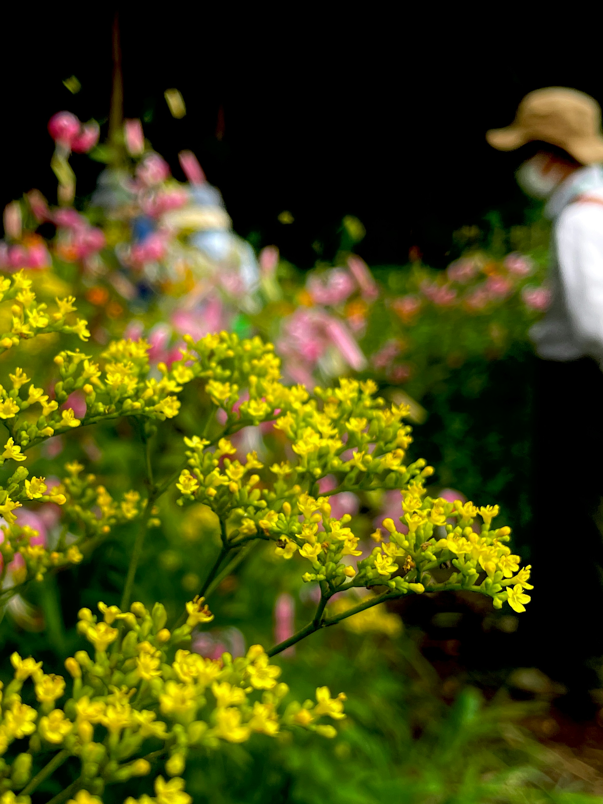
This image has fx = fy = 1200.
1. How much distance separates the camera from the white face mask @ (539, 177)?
279.4 cm
